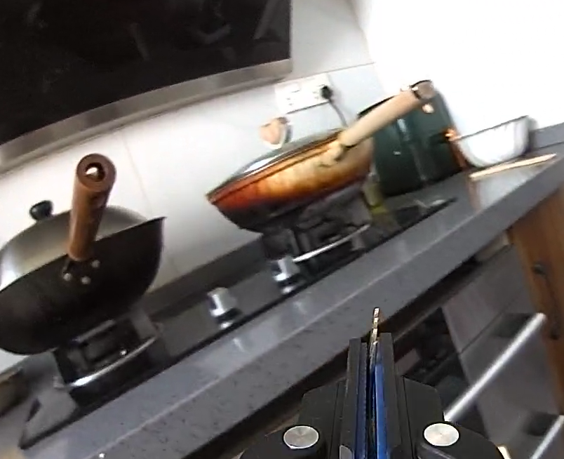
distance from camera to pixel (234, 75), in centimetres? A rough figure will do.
Pixel (234, 75) sits about 97 cm away.
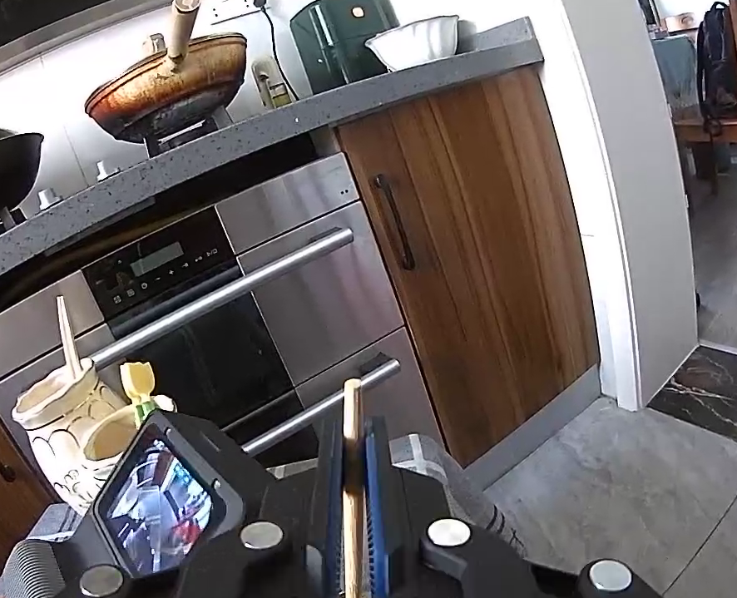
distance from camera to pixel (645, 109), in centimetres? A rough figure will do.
Pixel (645, 109) sits about 85 cm away.
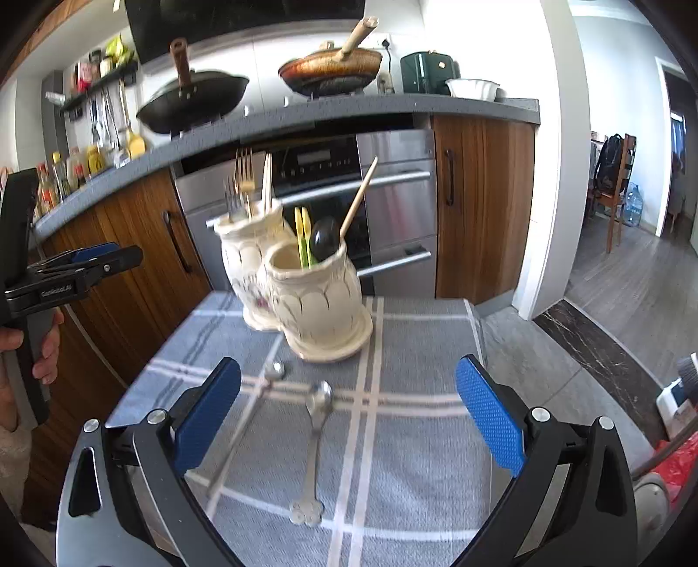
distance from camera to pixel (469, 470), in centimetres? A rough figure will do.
Pixel (469, 470) sits about 16 cm away.
